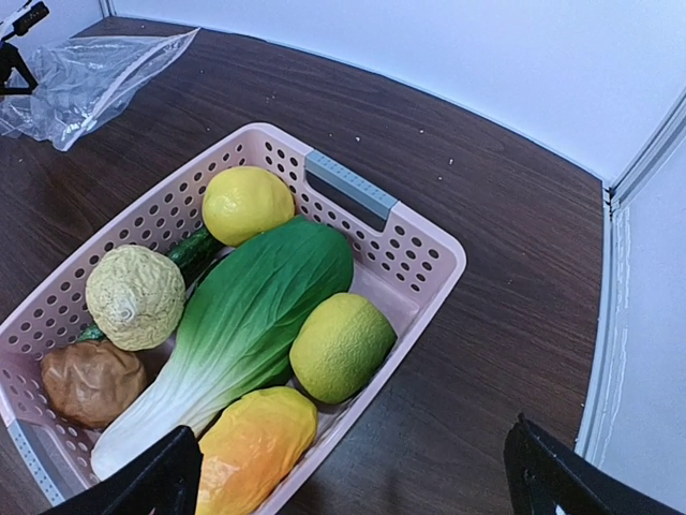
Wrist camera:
> Which one's further back, the spot at x=184, y=201 or the spot at x=518, y=166?
The spot at x=518, y=166
> How much distance separates the camera from the spot at x=460, y=69? Give it in cm.
46.4 cm
> Length of the straight line joining the spot at x=184, y=201 and the spot at x=460, y=69? Give it in cm.
41.8 cm
> Distance of the spot at x=360, y=192 from the lens? Give it in cm.
25.8 cm
> please estimate depth for the spot at x=222, y=159
Give it in cm.
27.9 cm
> The spot at x=133, y=315 closer than the spot at x=223, y=124? True or false?
True
